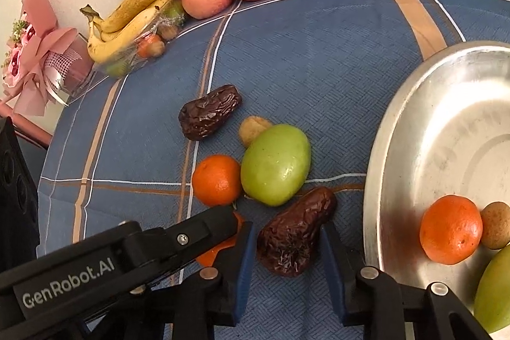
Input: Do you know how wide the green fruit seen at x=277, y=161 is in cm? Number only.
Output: 3.8
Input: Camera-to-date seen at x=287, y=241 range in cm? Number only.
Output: 11.7
